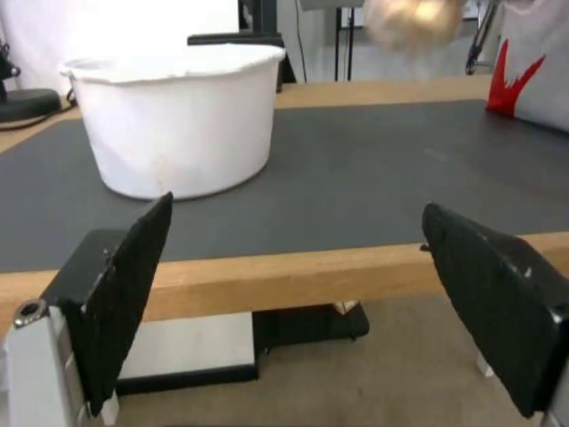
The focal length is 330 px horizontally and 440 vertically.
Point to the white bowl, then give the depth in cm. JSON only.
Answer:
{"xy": [177, 125], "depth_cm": 27.6}

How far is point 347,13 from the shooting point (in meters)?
2.725

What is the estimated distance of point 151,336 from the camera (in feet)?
3.609

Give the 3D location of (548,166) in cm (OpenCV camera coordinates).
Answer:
(29.1, -3.9, 37.2)

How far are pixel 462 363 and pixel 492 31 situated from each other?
1.643 m

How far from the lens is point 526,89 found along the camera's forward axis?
468mm

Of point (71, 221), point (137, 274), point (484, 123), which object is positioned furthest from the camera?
point (484, 123)

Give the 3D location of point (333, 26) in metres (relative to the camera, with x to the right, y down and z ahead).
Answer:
(0.429, -1.229, 2.894)

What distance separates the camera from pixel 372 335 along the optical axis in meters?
1.304

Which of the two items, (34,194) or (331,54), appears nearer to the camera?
(34,194)

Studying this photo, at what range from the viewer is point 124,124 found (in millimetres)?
276

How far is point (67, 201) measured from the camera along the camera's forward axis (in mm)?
311

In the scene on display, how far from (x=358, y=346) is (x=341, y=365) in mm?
111

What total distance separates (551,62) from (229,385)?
3.466 feet

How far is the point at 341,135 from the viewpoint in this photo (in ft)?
1.552

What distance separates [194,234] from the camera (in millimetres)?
270

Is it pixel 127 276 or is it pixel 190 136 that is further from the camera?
pixel 190 136

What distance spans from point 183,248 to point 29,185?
21.9 centimetres
